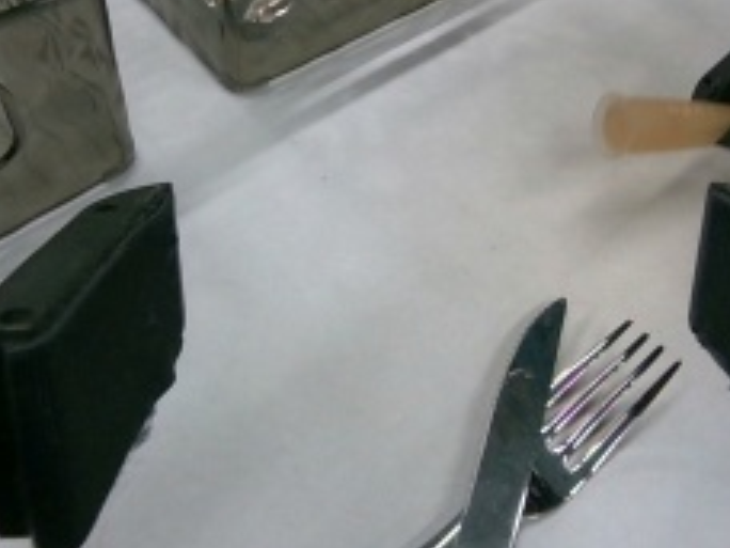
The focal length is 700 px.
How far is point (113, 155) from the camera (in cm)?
21.9
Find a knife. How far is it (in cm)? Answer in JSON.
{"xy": [491, 520], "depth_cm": 17.1}
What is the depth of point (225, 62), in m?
0.248
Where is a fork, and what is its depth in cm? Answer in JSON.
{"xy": [584, 431], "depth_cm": 19.3}
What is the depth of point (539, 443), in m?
0.188
